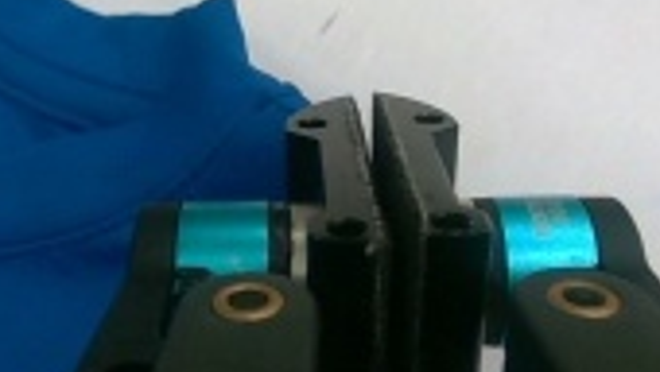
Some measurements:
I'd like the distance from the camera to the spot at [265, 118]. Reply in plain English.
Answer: Along the camera's viewing axis, the spot at [265, 118] is 135 mm out.
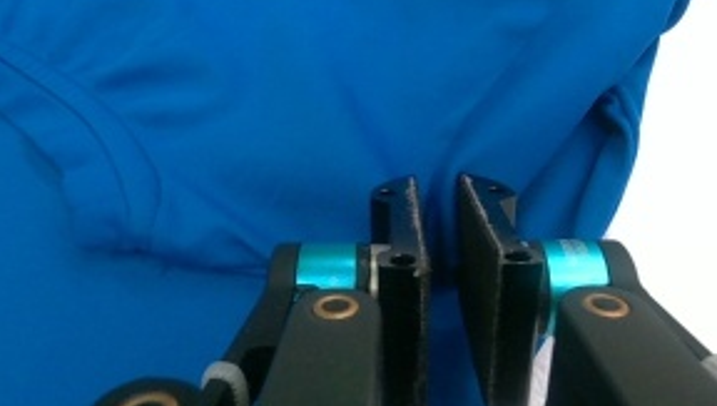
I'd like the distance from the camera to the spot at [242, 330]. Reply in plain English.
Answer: Along the camera's viewing axis, the spot at [242, 330] is 74 mm out.
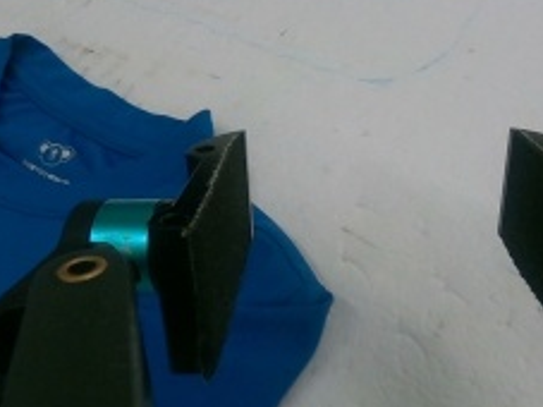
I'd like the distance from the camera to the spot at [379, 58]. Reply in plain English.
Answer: Along the camera's viewing axis, the spot at [379, 58] is 220 mm out.
